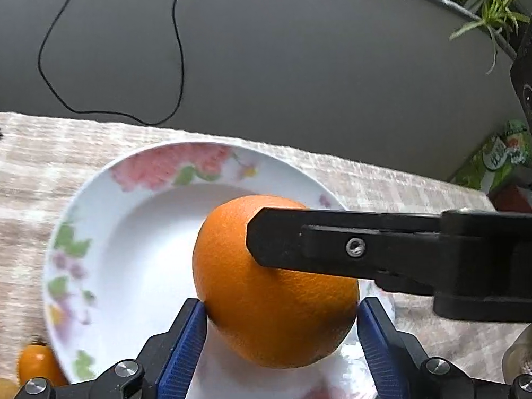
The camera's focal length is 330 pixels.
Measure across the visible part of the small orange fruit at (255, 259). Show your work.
Actual size ≈ 6.8 cm
Endpoints: (218, 207), (323, 356)
Size in pixels = √((323 − 218)² + (356 − 207)²) = 182 px
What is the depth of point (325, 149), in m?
0.67
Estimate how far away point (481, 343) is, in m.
0.23
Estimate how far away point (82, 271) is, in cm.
12.6
